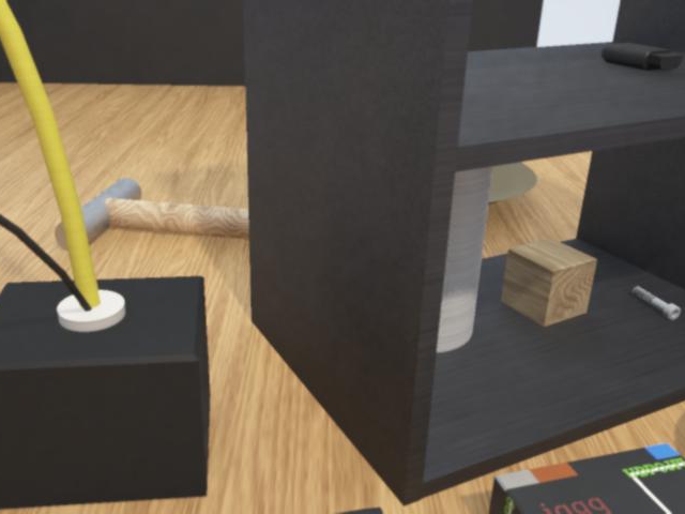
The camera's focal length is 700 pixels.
**Give me the depth of the plug at (640, 57).
(a) 737 mm (b) 1349 mm (c) 403 mm**
c

**Judge whether the bolt at (658, 303) lies more than 200 mm away from the camera.
(a) Yes (b) No**
a

**What's the range from the camera to the cube at (548, 281)?
(a) 612 mm (b) 311 mm (c) 436 mm (d) 860 mm**
c

**Is the point at (443, 154) less than 100 mm out from the lens?
(a) No (b) Yes**
a

**I want to know how far the point at (35, 374) is from the camera.
(a) 148 mm (b) 273 mm**
b

**Need the camera-distance difference: the point at (247, 387) minus the point at (19, 329).
(a) 67 mm (b) 97 mm**
b

**Estimate the extra distance from the camera to the point at (504, 41) compared with the point at (333, 379).
(a) 786 mm (b) 1288 mm**
a

**From where this photo was taken, how far away is the point at (86, 432)?
(a) 680 mm (b) 288 mm (c) 442 mm**
b

